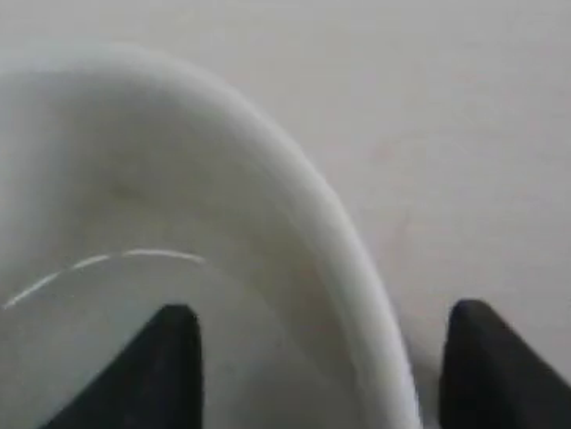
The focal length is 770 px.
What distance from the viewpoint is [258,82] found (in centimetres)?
17.1

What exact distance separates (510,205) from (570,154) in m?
0.01

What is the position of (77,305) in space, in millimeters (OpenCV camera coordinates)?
(-45, 20, 175)

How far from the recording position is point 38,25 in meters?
0.20

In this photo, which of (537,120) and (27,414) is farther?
(27,414)

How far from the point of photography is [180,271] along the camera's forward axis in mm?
163

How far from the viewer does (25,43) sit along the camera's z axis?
0.20m

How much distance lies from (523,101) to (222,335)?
75mm

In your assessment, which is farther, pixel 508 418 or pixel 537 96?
pixel 537 96

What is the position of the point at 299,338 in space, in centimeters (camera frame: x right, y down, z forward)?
(0.3, 2.4, 15.1)

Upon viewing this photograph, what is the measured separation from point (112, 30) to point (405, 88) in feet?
0.26

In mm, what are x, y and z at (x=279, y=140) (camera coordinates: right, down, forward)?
(-1, -15, 162)

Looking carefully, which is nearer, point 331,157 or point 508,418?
point 508,418

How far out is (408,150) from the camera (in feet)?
0.50

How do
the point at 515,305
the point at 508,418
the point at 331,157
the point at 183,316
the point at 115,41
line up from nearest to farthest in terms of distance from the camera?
the point at 508,418 < the point at 183,316 < the point at 515,305 < the point at 331,157 < the point at 115,41

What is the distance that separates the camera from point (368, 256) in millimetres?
148

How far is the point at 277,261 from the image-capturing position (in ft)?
0.51

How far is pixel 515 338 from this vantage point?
0.10 meters

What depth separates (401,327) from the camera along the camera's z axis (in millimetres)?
143

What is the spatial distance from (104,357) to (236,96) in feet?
0.20

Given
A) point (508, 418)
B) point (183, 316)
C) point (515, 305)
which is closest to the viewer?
point (508, 418)

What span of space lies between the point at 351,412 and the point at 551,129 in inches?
2.48

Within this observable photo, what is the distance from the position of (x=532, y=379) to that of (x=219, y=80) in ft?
0.35
